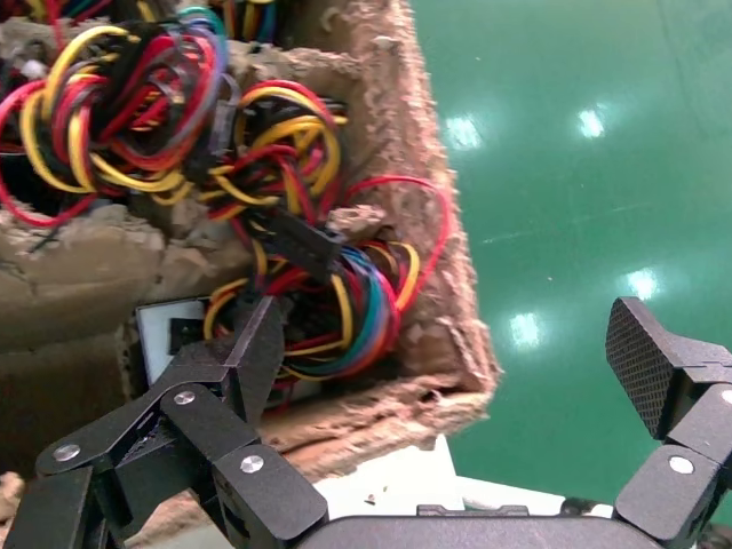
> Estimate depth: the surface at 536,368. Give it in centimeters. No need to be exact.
135 centimeters.
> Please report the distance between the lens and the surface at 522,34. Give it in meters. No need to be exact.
About 1.63 meters from the camera.
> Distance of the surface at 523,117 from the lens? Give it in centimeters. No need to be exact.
154 centimeters, roughly.
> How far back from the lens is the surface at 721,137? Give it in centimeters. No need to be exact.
205 centimeters.
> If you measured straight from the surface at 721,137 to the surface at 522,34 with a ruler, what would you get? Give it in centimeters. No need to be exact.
~114 centimeters
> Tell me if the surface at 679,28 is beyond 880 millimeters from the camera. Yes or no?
yes
